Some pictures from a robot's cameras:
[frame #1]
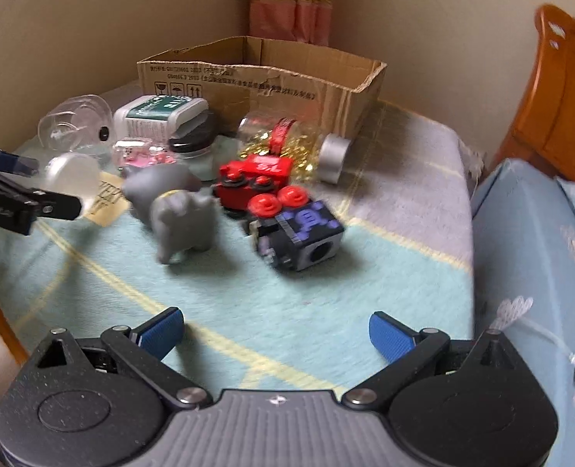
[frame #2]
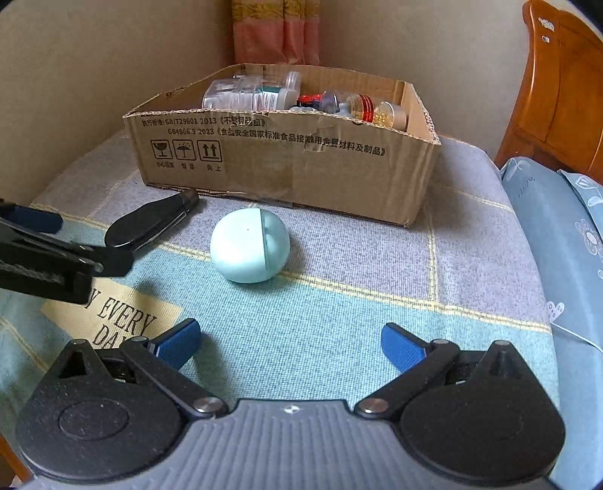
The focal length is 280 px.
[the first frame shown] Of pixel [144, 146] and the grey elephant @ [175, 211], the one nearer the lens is the grey elephant @ [175, 211].
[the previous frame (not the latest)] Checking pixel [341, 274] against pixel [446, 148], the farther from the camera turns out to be pixel [446, 148].
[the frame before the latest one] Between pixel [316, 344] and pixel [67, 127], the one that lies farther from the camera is pixel [67, 127].
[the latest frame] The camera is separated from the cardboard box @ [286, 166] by 19.2 centimeters.
